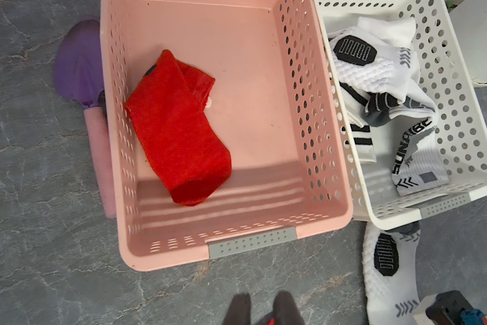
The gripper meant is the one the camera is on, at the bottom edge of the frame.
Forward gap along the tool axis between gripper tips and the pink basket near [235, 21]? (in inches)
Depth-wise, along the approach, the pink basket near [235, 21] lies in front of the fingers by 13.4 inches.
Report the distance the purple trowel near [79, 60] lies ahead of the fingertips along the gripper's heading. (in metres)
Ignoring sideways offset, the purple trowel near [79, 60] is ahead of the fingertips along the gripper's axis by 0.234 metres.
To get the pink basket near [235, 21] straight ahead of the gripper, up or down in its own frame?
In the gripper frame, the vertical direction toward the pink basket near [235, 21] is up.
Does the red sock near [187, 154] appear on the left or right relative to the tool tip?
For alignment with the red sock near [187, 154], the direction of travel is left.
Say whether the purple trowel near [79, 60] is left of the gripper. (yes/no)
yes
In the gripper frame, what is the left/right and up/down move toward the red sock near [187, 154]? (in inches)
In the gripper frame, pointing the fingers straight at the red sock near [187, 154] calls for a shift of 2.8 inches left and 1.9 inches down.
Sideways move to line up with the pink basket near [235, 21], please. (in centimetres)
Taken left-right from the claw, the pink basket near [235, 21] is located 2.8 centimetres left.
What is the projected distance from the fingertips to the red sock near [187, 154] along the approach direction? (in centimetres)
The remaining forward travel before the fingers are even with the red sock near [187, 154] is 20.0 centimetres.
